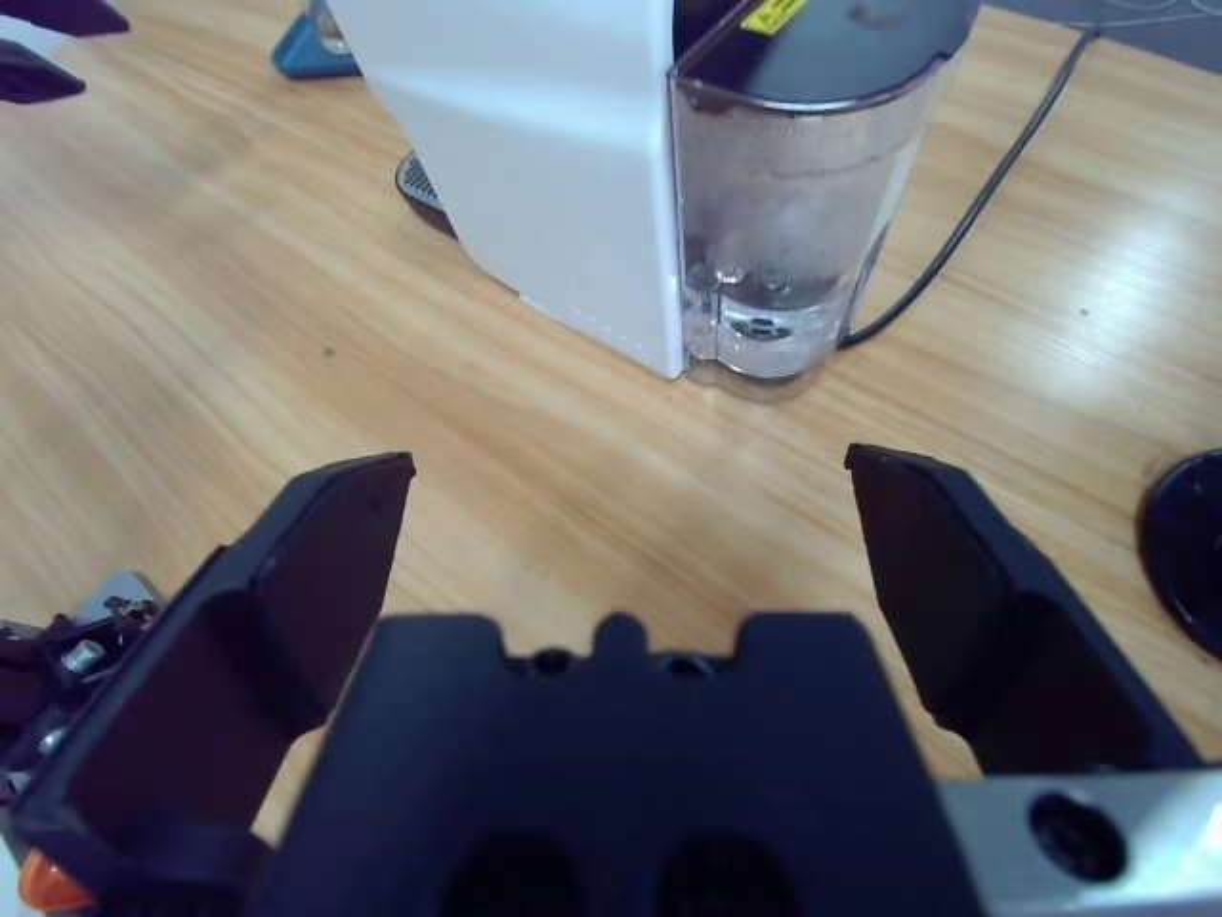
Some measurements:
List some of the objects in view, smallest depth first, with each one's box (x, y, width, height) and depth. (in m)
white coffee machine: [330, 0, 650, 384], 0.207 m
black round object: [1138, 449, 84, 210], 0.252 m
blue plastic object: [271, 15, 90, 63], 0.527 m

